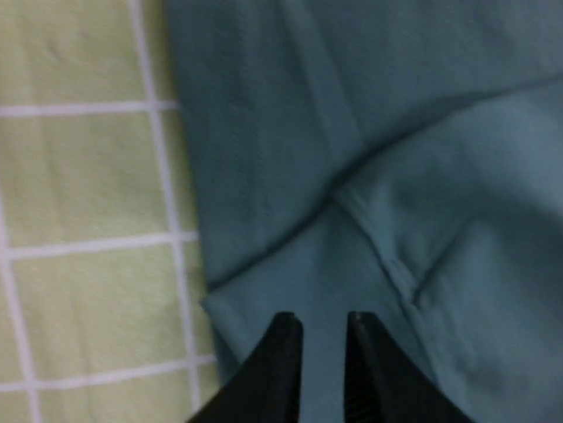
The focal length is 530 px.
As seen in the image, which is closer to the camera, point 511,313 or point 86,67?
point 86,67

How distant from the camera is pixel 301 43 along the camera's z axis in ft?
0.559

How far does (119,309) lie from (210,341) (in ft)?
0.099

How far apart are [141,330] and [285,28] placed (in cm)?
10.6

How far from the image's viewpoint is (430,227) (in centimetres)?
18.3

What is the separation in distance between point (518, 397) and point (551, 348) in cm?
2.2

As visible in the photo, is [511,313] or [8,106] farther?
[511,313]

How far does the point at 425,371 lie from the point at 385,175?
0.072m

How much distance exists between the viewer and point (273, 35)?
16.9cm

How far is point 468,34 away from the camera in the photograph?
0.589 ft

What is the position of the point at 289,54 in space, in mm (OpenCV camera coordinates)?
(3, -50, 170)

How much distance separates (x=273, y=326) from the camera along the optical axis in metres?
0.107

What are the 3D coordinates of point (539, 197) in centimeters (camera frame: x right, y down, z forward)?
(9.4, -0.5, 18.8)

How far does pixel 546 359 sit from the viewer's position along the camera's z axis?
7.70 inches

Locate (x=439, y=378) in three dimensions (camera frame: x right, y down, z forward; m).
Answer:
(0.057, 0.060, 0.188)

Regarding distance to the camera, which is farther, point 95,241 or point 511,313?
point 511,313

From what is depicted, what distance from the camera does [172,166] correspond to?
169 millimetres

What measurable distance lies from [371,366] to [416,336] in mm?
104

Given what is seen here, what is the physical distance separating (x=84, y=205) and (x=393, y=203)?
0.323 ft

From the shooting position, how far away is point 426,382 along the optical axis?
8.4 centimetres

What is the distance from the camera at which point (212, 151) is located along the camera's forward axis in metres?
0.169
